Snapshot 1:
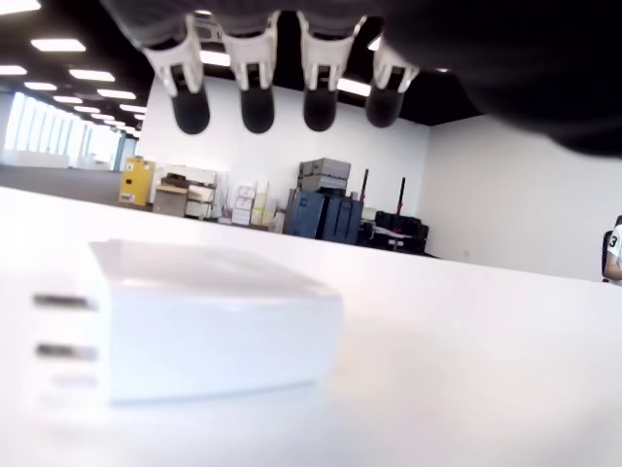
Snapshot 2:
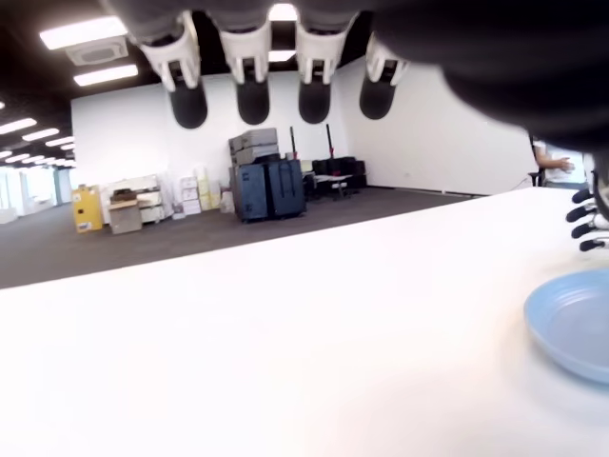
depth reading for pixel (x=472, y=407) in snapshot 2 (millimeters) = 189
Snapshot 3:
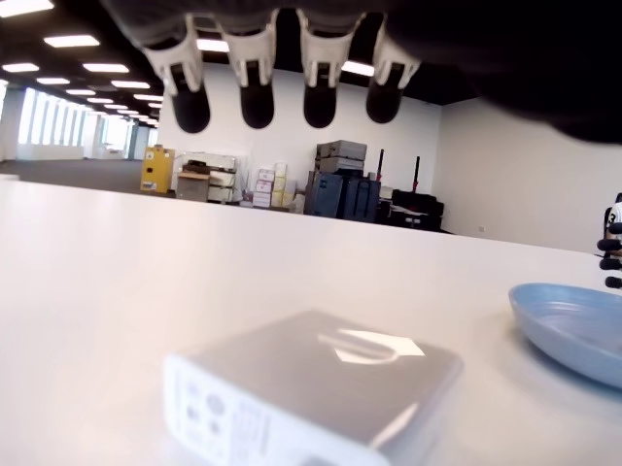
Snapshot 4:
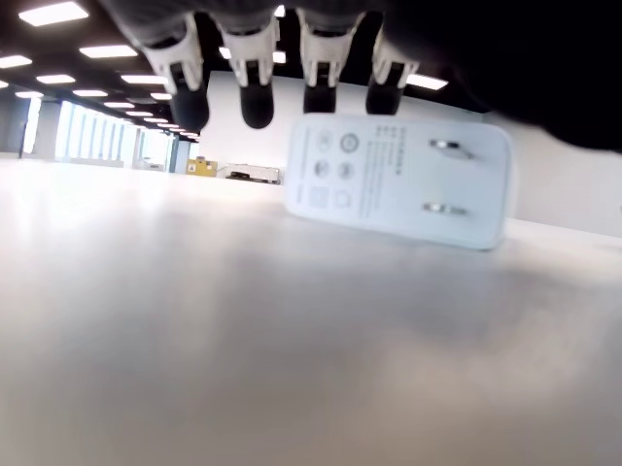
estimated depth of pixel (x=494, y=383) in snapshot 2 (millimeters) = 205
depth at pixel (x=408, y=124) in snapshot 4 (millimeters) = 104
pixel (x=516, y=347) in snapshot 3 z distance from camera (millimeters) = 203
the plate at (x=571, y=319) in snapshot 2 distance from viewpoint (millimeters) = 246
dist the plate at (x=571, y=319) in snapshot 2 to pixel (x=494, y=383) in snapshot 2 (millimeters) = 106
